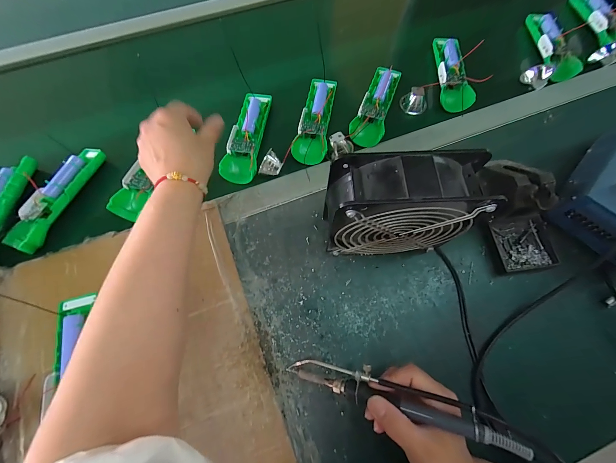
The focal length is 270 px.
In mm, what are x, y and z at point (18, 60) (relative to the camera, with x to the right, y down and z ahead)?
(-503, -298, 476)

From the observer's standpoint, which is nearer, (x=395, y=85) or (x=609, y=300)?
(x=609, y=300)

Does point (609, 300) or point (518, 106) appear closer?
point (609, 300)

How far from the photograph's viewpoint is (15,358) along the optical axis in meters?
0.299

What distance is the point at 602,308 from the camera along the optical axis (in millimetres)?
328

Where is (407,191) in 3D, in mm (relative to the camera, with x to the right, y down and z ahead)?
(83, -34, 228)

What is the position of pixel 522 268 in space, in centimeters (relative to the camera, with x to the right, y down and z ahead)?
(26.5, 4.6, 33.8)

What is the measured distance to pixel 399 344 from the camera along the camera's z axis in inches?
12.76

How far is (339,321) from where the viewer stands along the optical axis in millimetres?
332

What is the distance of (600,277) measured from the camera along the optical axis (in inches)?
13.04

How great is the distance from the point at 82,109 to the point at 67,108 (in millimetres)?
33

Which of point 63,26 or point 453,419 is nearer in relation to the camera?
point 453,419

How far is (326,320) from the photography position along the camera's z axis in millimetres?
332

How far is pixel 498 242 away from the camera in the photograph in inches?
14.05

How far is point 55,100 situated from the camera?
0.738m

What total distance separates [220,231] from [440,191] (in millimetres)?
264

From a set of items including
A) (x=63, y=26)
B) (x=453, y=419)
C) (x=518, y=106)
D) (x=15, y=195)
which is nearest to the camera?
(x=453, y=419)

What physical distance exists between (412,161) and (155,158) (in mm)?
239

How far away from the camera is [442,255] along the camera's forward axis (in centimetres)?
35.9

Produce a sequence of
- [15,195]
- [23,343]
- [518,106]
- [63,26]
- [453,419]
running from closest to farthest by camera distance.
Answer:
[453,419] → [23,343] → [15,195] → [518,106] → [63,26]

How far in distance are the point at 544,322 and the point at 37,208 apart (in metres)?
0.699

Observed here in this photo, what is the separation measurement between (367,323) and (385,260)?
83mm

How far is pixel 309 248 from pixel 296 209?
0.059 metres
